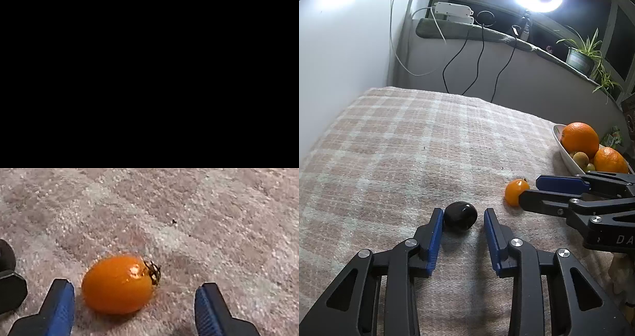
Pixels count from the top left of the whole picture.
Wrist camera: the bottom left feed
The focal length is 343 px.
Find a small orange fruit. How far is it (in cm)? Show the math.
Pixel: (121, 285)
Endpoints: (84, 275), (153, 294)
Size in the image = sqrt((153 - 84)**2 + (294 - 275)**2) = 72 px
True size ~ 2.8 cm
Distance = focal length * true size / size in the image = 343 * 2.8 / 72 = 13.3 cm
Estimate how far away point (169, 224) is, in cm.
15.9
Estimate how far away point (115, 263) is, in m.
0.133
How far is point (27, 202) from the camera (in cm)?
18.7
